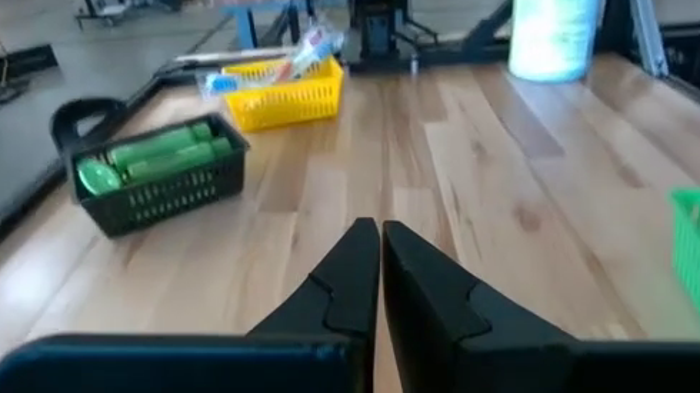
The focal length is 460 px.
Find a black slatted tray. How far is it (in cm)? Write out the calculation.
Location: (169, 199)
Edges: (73, 194), (244, 158)
Apparent size = sqrt((244 - 73)**2 + (194 - 158)**2) = 175 px
Physical size ~ 14.6 cm
Distance = focal length * physical size / apparent size = 460 * 14.6 / 175 = 38.4 cm
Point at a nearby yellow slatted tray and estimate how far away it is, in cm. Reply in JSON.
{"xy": [290, 99], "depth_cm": 57.1}
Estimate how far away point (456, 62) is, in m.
0.731
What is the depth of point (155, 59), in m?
4.083
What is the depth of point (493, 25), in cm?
69.8
